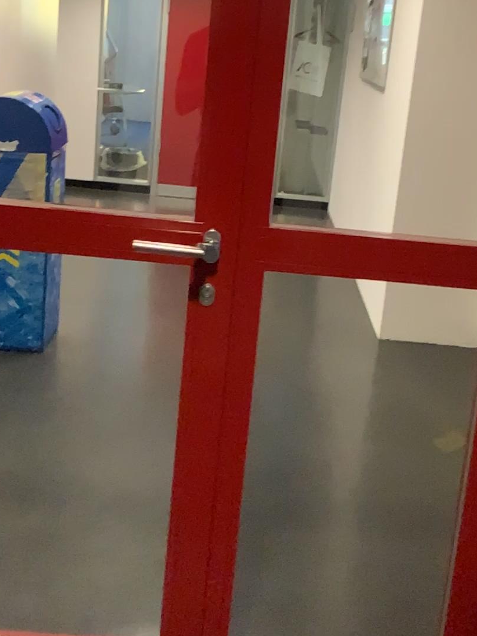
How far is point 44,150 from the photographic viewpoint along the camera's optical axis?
399cm

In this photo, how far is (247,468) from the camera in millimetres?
3311

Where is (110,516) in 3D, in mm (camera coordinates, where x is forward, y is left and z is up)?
(2920, 386, -597)

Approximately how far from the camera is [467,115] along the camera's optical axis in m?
4.45

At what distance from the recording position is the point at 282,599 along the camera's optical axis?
256 cm

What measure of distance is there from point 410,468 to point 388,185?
168 cm

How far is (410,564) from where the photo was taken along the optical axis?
2.77 m

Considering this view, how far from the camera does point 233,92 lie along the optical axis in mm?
1777

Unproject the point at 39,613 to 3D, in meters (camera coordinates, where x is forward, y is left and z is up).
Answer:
(2.45, 0.50, -0.74)

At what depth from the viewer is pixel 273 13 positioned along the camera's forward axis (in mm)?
1736

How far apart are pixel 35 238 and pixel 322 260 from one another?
1.89ft

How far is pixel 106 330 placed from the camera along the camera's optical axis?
4427mm

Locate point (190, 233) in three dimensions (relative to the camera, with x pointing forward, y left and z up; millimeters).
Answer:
(1894, 98, 170)

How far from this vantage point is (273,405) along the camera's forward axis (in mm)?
3852
